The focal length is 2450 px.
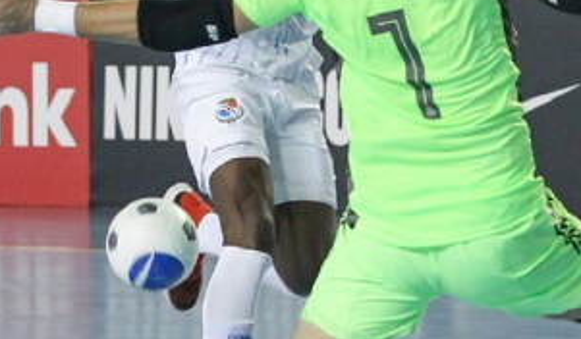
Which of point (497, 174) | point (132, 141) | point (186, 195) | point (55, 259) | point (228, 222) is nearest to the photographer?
point (497, 174)

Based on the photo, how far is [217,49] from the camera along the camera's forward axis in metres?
7.79

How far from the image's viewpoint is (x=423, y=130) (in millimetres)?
5771

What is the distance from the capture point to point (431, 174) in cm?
576

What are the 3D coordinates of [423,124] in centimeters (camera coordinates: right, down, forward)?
(31, -11, 577)

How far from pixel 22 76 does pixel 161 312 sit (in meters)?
6.69

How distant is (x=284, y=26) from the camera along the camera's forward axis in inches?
308

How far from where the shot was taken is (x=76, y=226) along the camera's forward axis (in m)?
16.3

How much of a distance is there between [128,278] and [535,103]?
358 inches

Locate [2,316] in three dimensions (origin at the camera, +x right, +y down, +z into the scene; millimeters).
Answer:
(-1342, 689, 11411)

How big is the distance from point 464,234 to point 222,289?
175 cm

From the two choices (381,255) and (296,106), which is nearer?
(381,255)

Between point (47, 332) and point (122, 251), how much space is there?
3115 millimetres

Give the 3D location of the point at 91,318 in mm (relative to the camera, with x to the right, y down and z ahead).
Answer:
(-915, 688, 11258)

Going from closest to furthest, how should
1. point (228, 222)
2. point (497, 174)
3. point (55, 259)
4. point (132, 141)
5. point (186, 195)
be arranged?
point (497, 174) < point (228, 222) < point (186, 195) < point (55, 259) < point (132, 141)

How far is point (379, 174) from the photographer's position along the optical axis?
584 cm

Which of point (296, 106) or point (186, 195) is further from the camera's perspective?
point (186, 195)

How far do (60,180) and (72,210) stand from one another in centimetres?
37

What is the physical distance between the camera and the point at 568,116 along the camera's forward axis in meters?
16.4

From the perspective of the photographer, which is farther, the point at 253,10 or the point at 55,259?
the point at 55,259

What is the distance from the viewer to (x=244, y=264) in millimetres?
7352

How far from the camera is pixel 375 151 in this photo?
5855 mm

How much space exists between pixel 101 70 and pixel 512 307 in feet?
39.3
